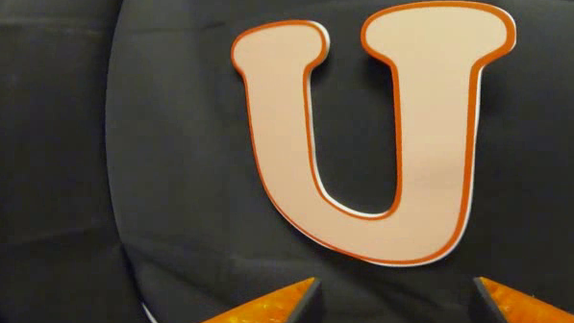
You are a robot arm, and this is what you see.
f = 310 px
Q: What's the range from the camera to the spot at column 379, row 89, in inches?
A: 11.3
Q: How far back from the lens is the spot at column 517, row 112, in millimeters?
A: 207
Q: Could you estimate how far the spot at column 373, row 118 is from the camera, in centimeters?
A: 29.9
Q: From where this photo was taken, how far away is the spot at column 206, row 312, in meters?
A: 0.606
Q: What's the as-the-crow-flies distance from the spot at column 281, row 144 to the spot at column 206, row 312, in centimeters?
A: 50.0
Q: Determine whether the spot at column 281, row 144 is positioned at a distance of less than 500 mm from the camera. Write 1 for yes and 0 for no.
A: 1
